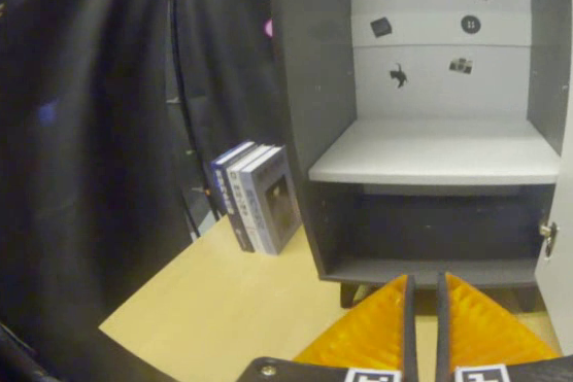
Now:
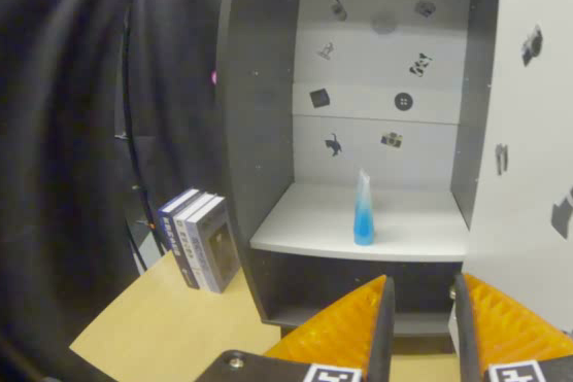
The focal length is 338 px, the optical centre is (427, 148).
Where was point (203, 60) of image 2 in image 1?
[255, 13]
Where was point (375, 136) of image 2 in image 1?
[443, 62]
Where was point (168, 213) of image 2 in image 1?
[221, 165]
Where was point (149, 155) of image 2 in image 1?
[203, 117]
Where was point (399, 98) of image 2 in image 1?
[465, 21]
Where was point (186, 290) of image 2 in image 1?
[239, 255]
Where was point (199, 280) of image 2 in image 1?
[254, 241]
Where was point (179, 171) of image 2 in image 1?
[235, 129]
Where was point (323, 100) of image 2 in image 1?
[384, 29]
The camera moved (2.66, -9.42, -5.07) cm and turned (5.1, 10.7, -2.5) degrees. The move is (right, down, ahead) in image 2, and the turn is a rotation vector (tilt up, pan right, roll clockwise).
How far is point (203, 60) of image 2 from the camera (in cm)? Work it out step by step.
Same point in image 1: (255, 13)
Lens distortion: too large to triangulate
Estimated depth ≈ 72.5 cm
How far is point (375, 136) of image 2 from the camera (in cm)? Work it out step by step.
Same point in image 1: (443, 62)
Lens distortion: too large to triangulate
Estimated depth ≈ 67.6 cm
